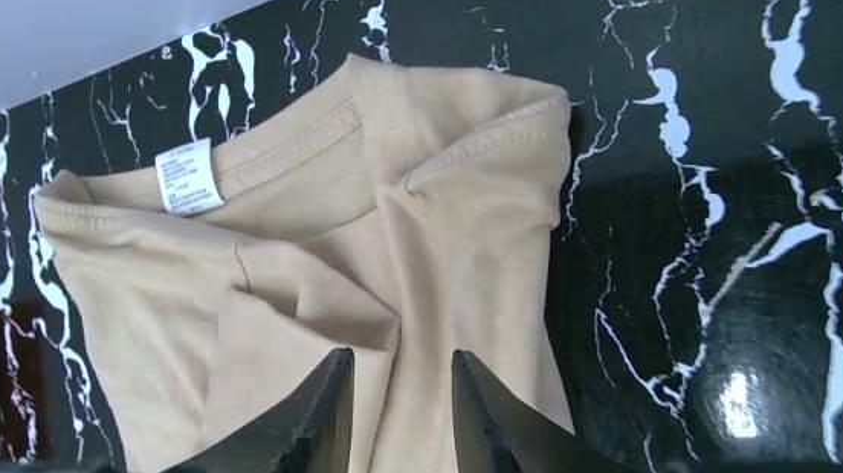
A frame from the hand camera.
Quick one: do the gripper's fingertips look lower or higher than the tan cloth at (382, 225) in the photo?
lower

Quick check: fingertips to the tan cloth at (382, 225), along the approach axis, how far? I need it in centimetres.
8.0 centimetres

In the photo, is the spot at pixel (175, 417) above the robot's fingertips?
no

